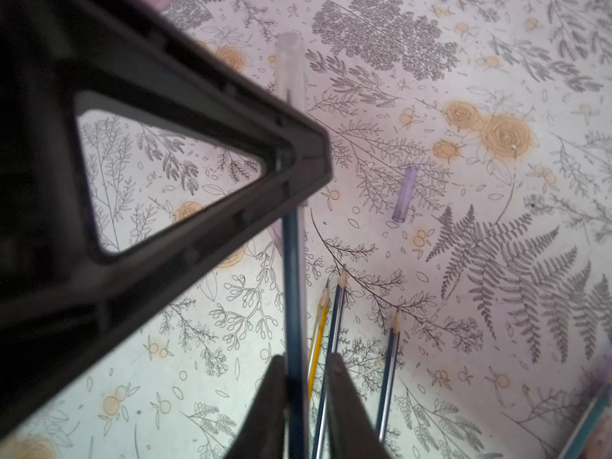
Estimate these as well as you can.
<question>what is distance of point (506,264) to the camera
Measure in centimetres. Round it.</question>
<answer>roughly 20 centimetres</answer>
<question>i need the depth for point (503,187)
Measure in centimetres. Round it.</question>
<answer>roughly 22 centimetres</answer>
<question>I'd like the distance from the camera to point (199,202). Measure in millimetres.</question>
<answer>roughly 231 millimetres</answer>
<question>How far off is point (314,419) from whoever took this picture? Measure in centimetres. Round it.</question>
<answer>roughly 18 centimetres</answer>
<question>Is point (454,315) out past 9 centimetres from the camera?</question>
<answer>yes</answer>
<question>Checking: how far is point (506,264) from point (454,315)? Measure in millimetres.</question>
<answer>roughly 58 millimetres</answer>
